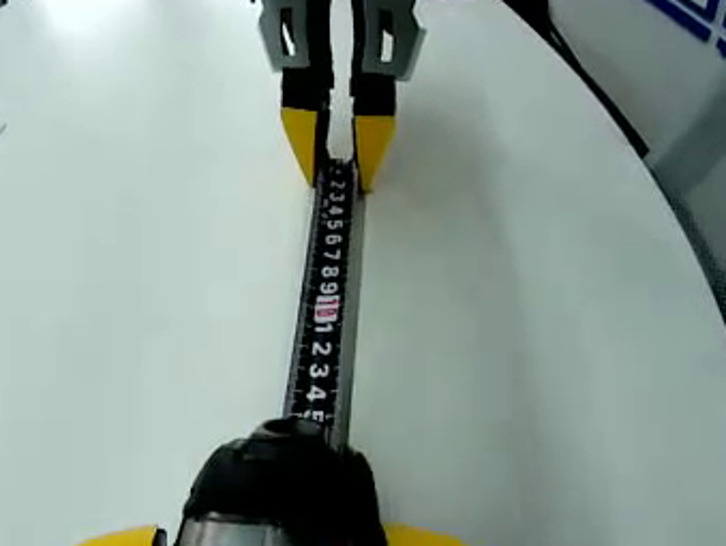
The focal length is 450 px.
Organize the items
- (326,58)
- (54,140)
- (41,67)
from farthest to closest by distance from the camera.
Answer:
1. (41,67)
2. (54,140)
3. (326,58)

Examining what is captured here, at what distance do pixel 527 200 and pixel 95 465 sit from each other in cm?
27.6

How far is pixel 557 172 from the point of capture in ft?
0.97

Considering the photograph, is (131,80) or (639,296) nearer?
(639,296)

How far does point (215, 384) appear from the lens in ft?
0.58

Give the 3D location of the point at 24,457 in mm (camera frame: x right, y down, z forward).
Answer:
(-146, 78, 143)

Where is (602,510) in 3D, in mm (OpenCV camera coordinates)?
(107, 95, 153)

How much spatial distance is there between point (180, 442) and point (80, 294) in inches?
4.10

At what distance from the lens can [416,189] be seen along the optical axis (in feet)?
0.87

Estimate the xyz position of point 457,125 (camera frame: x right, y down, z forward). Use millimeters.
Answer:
(72, -110, 320)

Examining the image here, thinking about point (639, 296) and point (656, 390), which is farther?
point (639, 296)

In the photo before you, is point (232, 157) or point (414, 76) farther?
point (414, 76)

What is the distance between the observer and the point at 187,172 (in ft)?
0.88

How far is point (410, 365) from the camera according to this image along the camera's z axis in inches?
7.53

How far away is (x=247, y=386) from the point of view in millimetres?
178

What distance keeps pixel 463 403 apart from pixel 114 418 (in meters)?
0.15

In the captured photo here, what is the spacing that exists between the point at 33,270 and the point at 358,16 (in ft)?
0.75

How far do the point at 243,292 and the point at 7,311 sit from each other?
0.14m

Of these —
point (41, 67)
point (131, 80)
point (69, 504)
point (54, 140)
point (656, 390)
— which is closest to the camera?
point (69, 504)

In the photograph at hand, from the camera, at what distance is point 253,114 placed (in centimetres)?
31.4

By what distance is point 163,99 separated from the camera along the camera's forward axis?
33.3 centimetres

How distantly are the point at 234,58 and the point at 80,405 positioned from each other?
345mm

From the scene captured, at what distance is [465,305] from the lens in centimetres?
21.4
